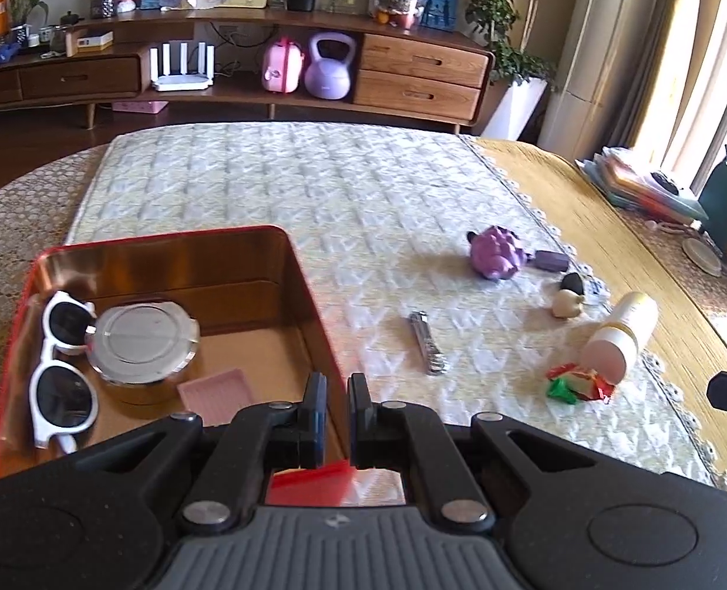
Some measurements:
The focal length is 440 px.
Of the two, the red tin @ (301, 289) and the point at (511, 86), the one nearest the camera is the red tin @ (301, 289).
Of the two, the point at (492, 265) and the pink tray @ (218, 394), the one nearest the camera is the pink tray @ (218, 394).
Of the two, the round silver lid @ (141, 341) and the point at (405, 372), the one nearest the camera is the round silver lid @ (141, 341).
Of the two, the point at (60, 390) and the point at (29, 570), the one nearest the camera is the point at (29, 570).
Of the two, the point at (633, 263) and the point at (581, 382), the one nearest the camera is the point at (581, 382).
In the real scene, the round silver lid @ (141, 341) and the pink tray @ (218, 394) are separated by 59 mm, point to point.
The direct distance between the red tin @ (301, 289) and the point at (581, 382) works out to 220 mm.
